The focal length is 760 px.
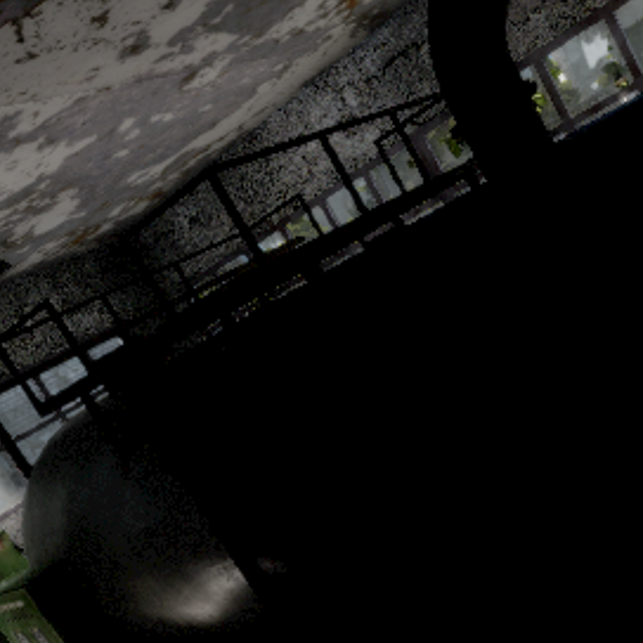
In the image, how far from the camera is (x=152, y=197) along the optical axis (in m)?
17.3

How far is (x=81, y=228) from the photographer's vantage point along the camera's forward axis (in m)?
16.5

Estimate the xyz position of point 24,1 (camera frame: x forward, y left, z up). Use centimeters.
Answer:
(690, 239, 264)

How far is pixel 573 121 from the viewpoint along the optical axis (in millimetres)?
12033

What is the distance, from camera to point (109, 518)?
27.1 ft

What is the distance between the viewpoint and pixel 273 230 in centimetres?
1686

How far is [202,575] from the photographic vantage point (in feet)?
24.3

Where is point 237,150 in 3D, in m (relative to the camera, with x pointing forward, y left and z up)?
(16.51, 1.61, 3.53)

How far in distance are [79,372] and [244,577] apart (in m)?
39.4

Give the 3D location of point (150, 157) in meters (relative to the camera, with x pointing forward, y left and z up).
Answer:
(13.91, 2.84, 2.80)

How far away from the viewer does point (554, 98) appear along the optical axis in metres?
12.1

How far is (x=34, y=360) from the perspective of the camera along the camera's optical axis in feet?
57.7

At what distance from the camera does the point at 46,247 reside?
16.5 metres
